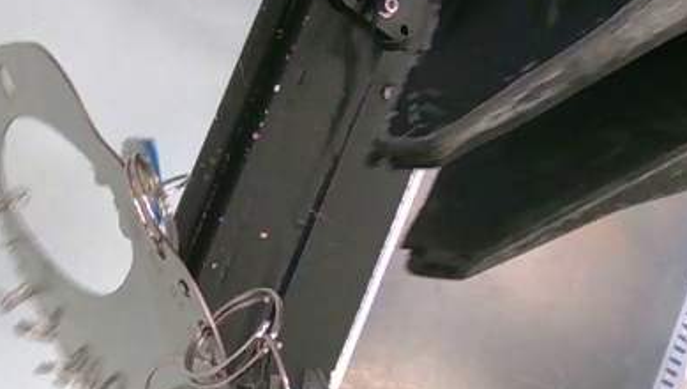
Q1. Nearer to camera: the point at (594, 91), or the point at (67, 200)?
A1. The point at (594, 91)

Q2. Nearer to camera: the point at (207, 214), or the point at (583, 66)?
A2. The point at (583, 66)

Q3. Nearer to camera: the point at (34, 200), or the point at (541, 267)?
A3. The point at (34, 200)

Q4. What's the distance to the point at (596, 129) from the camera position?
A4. Approx. 0.164 meters

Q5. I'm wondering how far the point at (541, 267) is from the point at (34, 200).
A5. Approx. 0.390 meters

